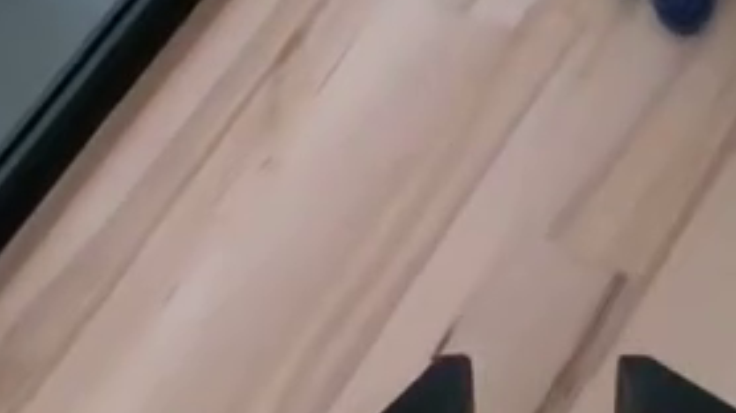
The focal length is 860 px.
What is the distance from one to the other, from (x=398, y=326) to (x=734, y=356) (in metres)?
0.105

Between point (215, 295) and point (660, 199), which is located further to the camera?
point (215, 295)

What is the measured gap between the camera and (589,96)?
0.288 metres

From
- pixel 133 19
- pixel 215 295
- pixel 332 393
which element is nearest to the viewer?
pixel 332 393

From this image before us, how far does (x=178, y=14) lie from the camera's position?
0.399m

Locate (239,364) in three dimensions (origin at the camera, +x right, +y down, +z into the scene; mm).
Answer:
(-43, 54, 297)

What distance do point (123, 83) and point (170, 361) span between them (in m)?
0.141

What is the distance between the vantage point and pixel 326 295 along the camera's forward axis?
295 millimetres

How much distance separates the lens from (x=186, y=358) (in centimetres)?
30.8

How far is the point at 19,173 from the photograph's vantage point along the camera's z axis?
1.241 ft

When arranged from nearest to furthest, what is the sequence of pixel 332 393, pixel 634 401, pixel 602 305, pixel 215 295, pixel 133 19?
pixel 634 401, pixel 602 305, pixel 332 393, pixel 215 295, pixel 133 19

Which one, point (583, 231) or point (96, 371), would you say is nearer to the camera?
point (583, 231)

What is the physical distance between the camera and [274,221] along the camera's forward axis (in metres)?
0.321

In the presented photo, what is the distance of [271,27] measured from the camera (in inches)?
14.75

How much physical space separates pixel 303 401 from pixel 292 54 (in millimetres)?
150

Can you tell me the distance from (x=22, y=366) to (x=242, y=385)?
0.330 ft

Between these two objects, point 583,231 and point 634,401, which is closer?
point 634,401

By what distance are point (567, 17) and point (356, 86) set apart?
85 mm

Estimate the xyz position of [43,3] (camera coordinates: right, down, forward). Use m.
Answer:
(-0.735, -0.462, 2.095)

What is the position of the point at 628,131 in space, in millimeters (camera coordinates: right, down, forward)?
(86, -25, 275)

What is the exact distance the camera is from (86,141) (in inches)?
15.31

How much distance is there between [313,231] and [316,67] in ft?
0.249

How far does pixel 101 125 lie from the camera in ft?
1.282
